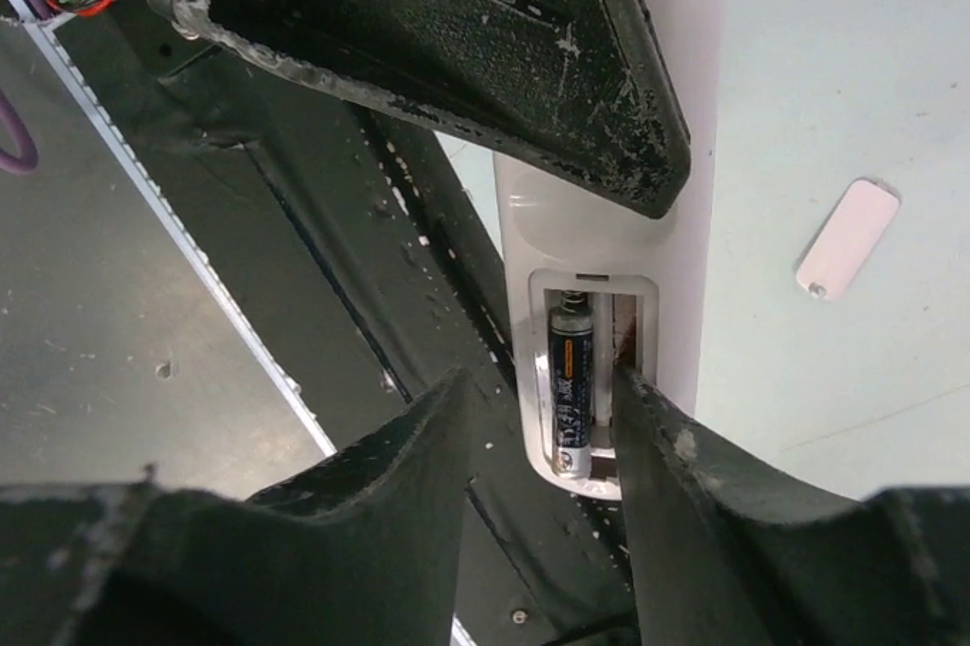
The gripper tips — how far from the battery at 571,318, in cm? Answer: 2.3
